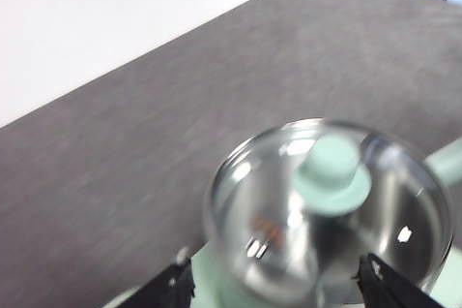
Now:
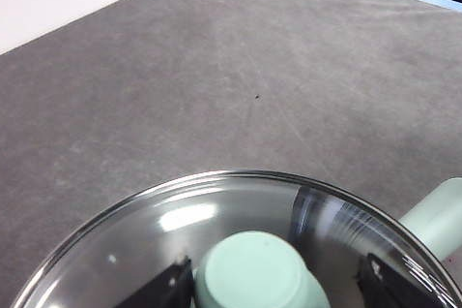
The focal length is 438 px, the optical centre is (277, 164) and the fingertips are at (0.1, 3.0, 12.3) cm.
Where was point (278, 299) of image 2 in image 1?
[346, 161]
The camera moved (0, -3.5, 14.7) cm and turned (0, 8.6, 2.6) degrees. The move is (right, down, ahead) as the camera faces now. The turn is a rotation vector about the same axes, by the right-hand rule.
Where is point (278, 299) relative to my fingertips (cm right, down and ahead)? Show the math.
Same point in image 1: (346, 161)
Lens distortion: small
Corrected for the turn = (346, 161) rotated by (0, -8.6, -2.6) degrees = (280, 159)
Shift in y = 159 - 299 = -140 px
Pixels from centre = 159 - 164 = -5 px
Depth = (focal length * move down - pixels from centre * move ahead) / shift = (438 * (-3.5) - (-5) * 14.7) / (-140) = (-1533 - (-73.5)) / (-140) = -1459.5 / (-140) = 10.4 cm
Right of the camera = (x - centre x) * depth / focal length = (278 - 277) * 10.4 / 438 = 0.0 cm
Down from the camera = (y - centre y) * depth / focal length = (299 - 164) * 10.4 / 438 = 3.2 cm
From the fingertips = (right, down, depth) - fingertips = (0.0, 3.2, 10.4) - (0.1, 3.0, 12.3) = (-0.1, 0.2, -1.9) cm
Between the fingers? yes
